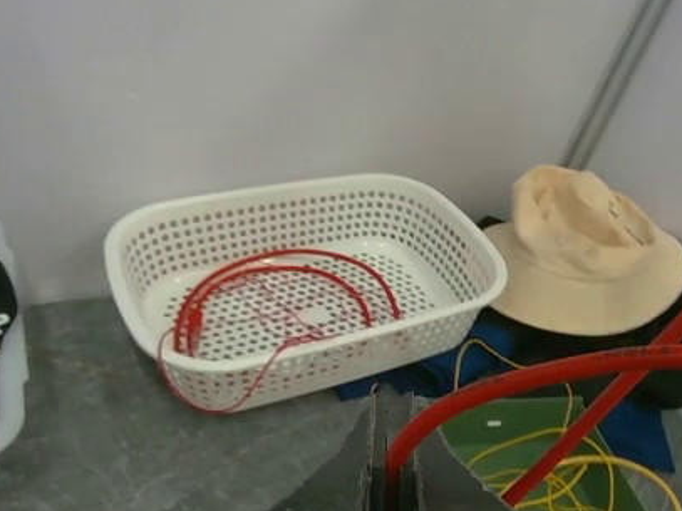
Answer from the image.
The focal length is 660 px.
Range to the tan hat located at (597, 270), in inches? 27.0 in
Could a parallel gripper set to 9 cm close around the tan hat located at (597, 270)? No
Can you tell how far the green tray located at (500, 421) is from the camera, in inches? 24.7 in
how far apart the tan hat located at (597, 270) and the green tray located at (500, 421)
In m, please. 0.195 m
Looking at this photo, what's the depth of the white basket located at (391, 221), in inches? 30.2 in
